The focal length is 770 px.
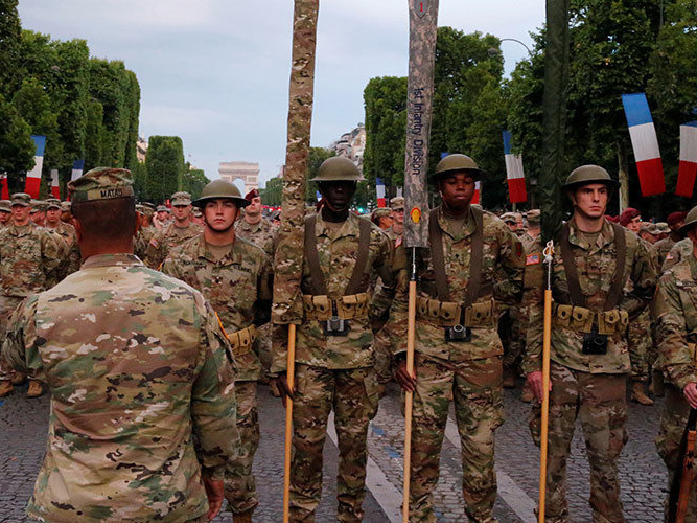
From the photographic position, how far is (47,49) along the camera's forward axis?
44576mm

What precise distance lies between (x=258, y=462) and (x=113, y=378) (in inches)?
150

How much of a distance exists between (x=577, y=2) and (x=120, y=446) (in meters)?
31.3

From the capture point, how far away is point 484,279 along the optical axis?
15.9 ft

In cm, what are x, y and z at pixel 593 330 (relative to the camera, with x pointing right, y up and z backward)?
(150, -42, -478)

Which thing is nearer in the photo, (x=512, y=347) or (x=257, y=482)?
(x=257, y=482)

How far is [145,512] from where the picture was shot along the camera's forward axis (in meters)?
2.45

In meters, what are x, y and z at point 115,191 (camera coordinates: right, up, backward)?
(-0.80, 0.24, -2.60)

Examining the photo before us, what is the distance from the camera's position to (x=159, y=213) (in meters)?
16.8

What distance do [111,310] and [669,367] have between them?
3.51 m

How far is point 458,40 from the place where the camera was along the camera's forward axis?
51639 mm

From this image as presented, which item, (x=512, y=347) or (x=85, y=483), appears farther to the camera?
(x=512, y=347)

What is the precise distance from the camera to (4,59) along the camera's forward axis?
33705 millimetres

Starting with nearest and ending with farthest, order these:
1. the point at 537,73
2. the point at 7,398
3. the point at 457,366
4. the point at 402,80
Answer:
1. the point at 457,366
2. the point at 7,398
3. the point at 537,73
4. the point at 402,80

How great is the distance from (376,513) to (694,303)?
93.8 inches

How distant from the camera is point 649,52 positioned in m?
28.8

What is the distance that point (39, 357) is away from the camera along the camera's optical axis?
8.10 feet

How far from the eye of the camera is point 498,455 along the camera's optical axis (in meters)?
6.36

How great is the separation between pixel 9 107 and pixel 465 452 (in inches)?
1308

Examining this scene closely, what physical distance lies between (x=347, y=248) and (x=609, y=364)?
1.74 m

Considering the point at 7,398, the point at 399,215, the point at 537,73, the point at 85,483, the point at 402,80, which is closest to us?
the point at 85,483

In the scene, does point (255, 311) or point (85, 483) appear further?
point (255, 311)

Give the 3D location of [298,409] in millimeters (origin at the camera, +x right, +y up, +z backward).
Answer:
(-307, -905, -4682)
